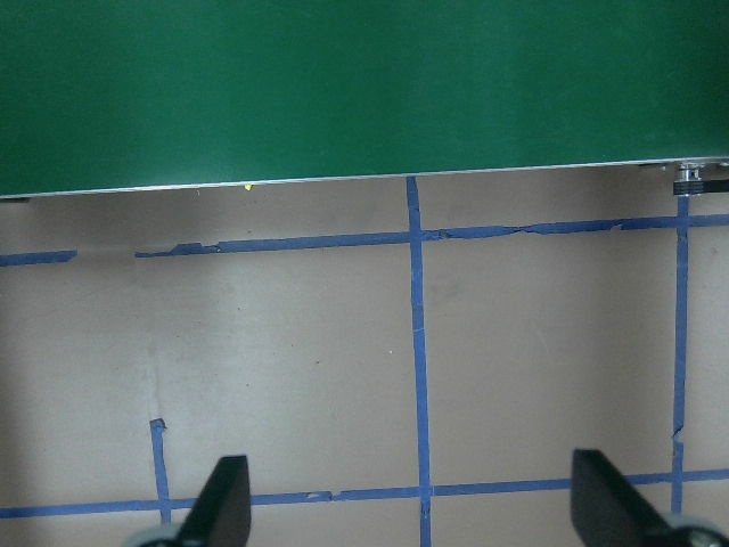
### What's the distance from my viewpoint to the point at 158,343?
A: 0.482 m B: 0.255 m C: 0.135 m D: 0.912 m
A

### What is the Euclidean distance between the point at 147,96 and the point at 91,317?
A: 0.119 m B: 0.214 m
B

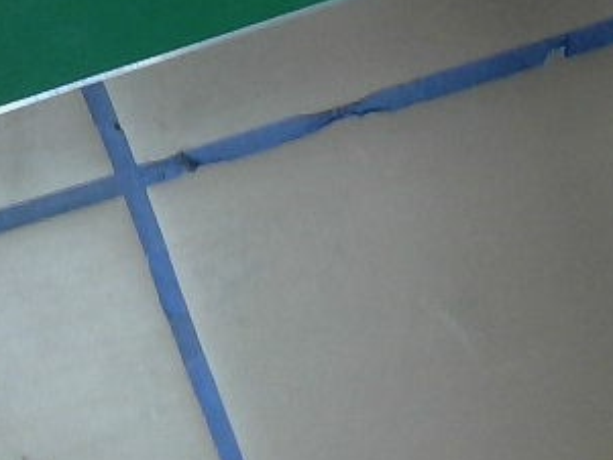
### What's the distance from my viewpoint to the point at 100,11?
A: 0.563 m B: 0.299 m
B

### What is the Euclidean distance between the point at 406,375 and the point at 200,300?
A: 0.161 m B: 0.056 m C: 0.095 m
C

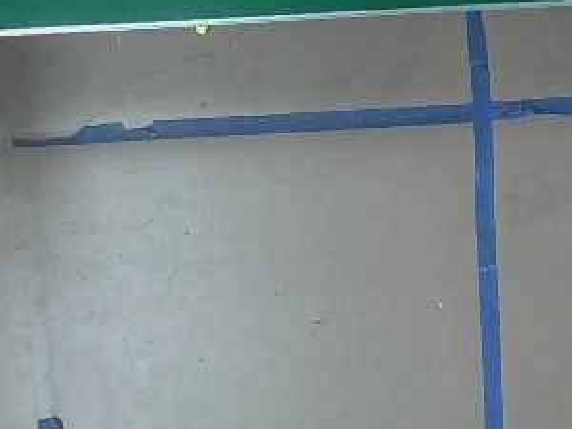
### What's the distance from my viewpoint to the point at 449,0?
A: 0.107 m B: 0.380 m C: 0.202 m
B

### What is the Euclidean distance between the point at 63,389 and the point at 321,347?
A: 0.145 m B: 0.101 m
A

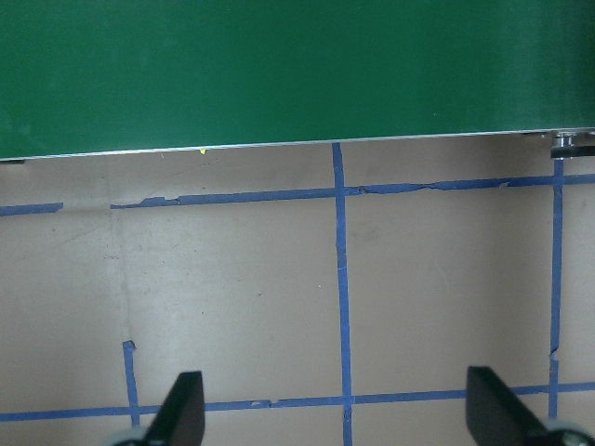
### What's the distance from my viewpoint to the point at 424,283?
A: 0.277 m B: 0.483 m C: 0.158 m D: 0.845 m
B

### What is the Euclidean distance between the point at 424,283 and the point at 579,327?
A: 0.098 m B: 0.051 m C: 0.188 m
C

